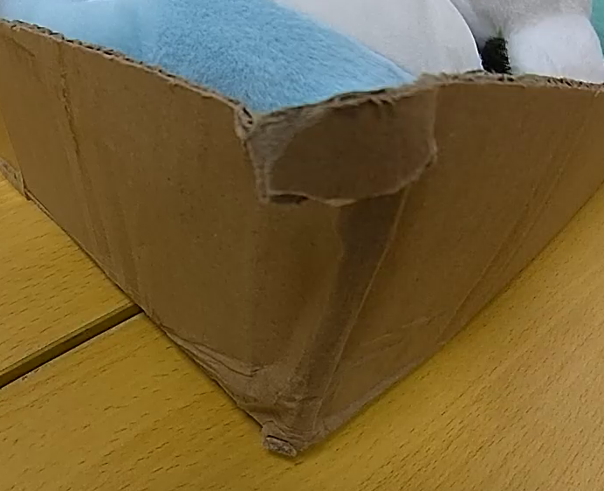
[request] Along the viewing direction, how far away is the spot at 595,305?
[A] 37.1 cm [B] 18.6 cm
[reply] [B] 18.6 cm
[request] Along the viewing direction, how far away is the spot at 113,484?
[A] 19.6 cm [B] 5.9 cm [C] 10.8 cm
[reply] [C] 10.8 cm
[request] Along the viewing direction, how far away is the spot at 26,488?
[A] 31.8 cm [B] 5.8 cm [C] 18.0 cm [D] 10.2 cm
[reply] [D] 10.2 cm
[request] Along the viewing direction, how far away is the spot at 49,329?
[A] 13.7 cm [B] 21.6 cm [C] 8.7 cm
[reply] [A] 13.7 cm
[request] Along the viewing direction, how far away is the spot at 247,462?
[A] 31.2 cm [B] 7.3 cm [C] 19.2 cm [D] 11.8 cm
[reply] [D] 11.8 cm
